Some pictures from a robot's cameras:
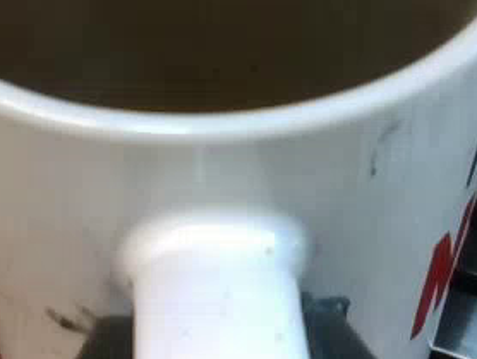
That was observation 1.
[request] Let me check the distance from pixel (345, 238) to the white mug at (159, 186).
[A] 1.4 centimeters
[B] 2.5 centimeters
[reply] B
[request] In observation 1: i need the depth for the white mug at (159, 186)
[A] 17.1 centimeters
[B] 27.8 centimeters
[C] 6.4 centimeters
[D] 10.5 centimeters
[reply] D
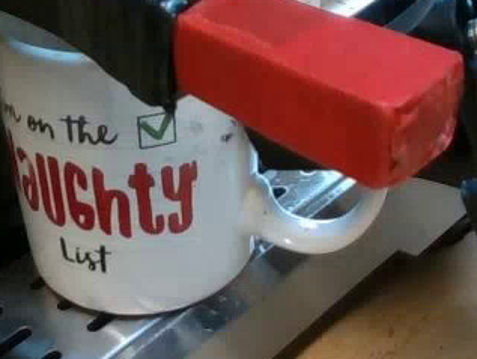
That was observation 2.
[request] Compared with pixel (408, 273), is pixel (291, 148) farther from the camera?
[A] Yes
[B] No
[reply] B
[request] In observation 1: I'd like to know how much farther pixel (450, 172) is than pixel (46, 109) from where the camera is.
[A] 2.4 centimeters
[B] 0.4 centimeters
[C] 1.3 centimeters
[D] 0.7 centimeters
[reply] A
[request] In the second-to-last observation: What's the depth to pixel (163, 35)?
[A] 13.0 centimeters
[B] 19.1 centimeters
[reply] B
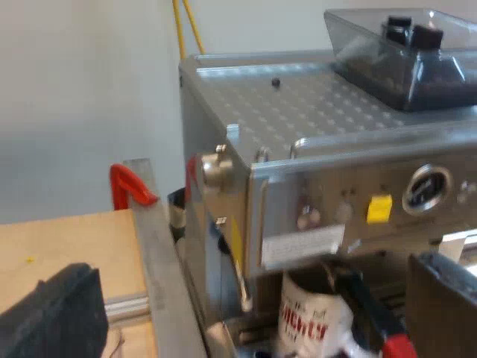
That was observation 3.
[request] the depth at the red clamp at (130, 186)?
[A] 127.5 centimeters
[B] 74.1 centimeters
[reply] B
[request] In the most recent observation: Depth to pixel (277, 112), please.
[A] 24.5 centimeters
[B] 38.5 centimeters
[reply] B
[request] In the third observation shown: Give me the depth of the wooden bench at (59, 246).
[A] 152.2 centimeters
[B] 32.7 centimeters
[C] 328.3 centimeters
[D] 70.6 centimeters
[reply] D
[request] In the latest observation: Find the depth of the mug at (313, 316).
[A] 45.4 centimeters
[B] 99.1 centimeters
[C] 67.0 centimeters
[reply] A
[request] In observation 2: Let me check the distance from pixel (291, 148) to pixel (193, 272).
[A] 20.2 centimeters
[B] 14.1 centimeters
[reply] B
